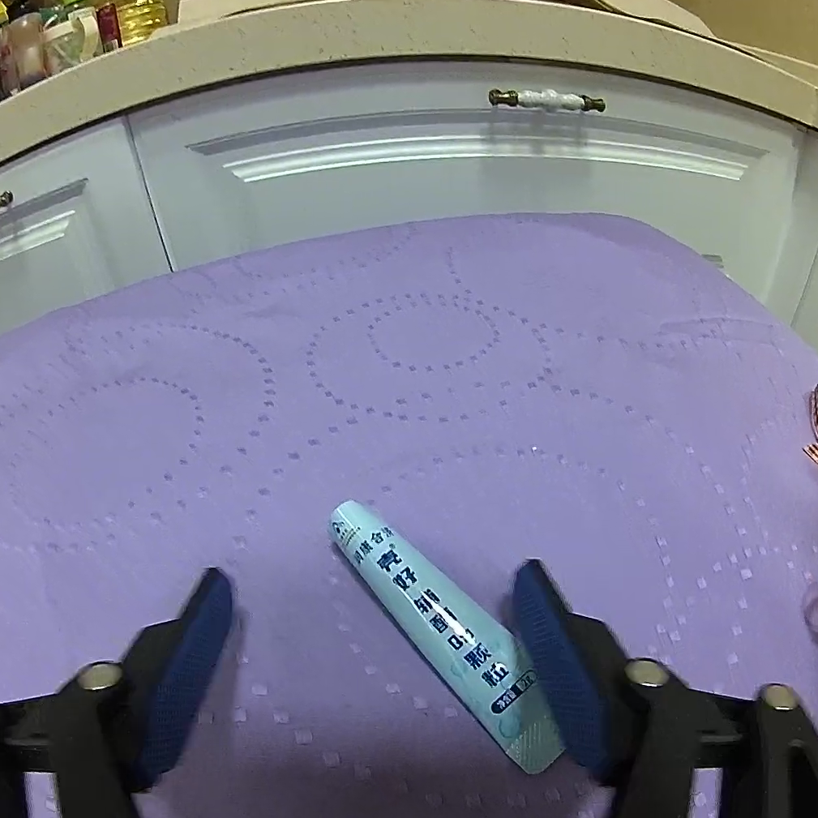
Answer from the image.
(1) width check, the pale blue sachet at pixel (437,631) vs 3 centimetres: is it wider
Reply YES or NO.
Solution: NO
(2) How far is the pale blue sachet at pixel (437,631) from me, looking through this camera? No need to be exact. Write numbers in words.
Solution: twelve centimetres
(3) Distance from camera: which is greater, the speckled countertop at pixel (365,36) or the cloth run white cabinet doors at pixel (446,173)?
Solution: the cloth run white cabinet doors
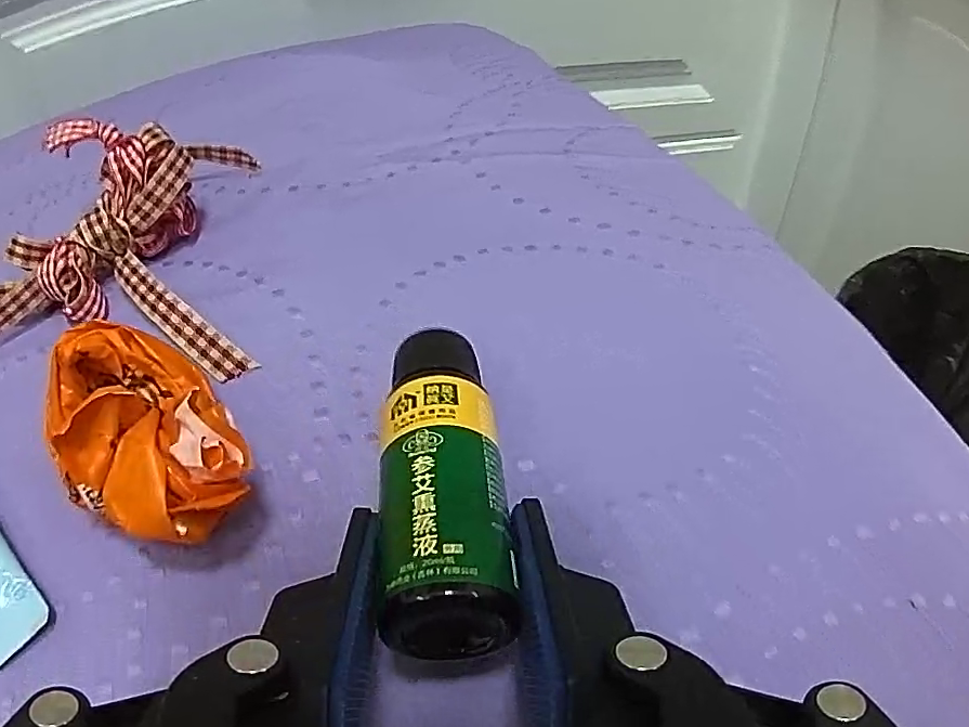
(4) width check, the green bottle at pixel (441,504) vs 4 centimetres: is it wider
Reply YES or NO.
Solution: NO
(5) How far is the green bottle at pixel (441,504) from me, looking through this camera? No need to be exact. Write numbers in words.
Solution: eleven centimetres
